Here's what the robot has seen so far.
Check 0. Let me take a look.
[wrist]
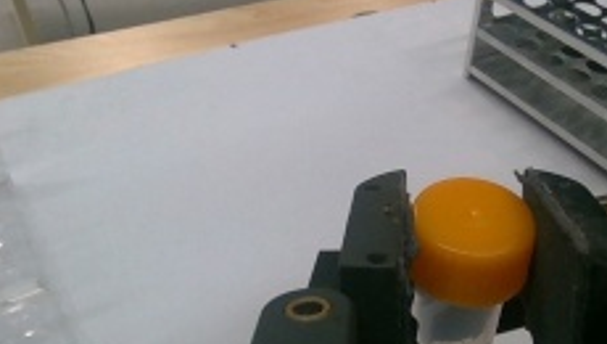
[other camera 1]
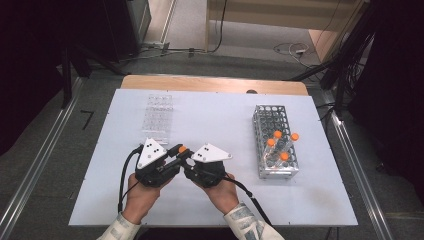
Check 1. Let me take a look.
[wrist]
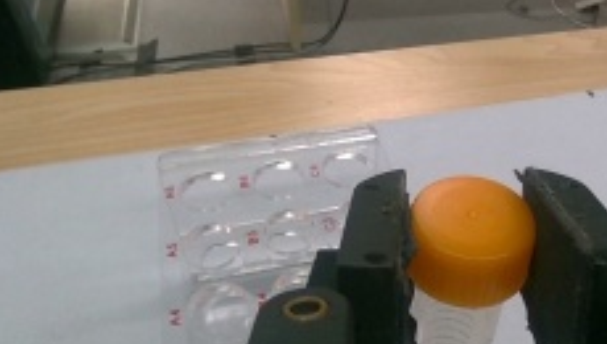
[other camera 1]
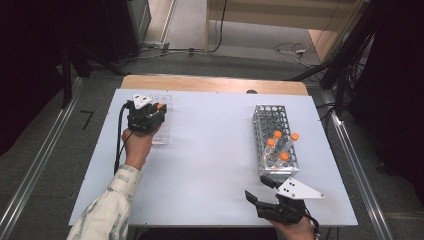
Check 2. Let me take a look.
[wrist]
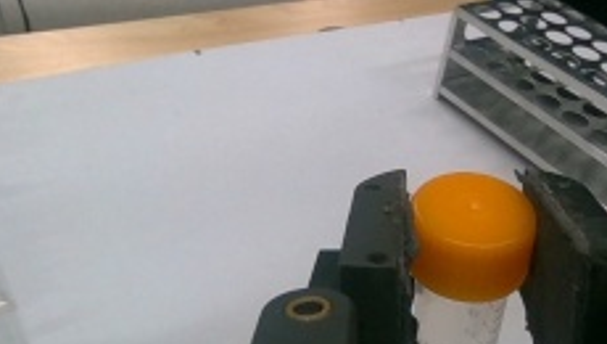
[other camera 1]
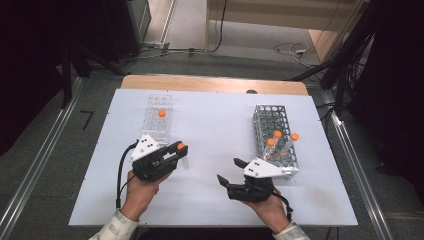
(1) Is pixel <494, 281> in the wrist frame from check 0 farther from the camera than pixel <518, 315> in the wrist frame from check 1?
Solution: No.
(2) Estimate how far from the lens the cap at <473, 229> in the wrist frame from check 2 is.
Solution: 9.3 cm.
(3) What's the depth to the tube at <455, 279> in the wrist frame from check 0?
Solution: 8.8 cm.
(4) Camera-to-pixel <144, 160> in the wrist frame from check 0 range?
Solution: 35.4 cm.
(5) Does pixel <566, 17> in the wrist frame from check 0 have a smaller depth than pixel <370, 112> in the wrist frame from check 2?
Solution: Yes.
